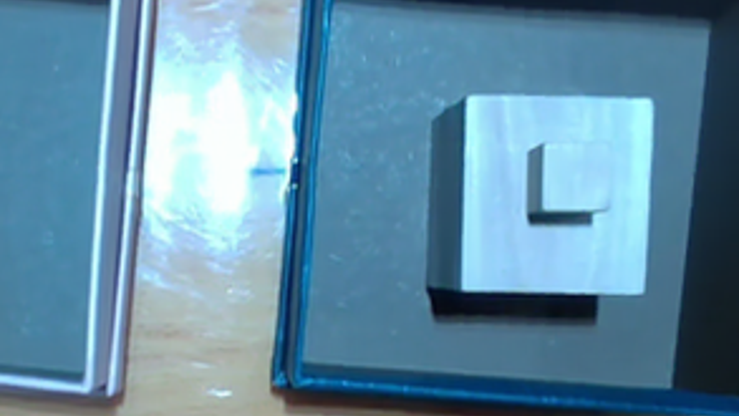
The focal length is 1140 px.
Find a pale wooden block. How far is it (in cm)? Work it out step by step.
Position in the image: (541, 160)
Edges: (541, 97), (541, 293)
Span in the image = 293 - 97 = 196 px
True span ≈ 6.1 cm
Depth = focal length × true span / span in the image = 1140 × 6.1 / 196 = 35.5 cm
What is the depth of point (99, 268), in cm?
34.9
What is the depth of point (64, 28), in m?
0.416
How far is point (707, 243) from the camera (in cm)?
40.0
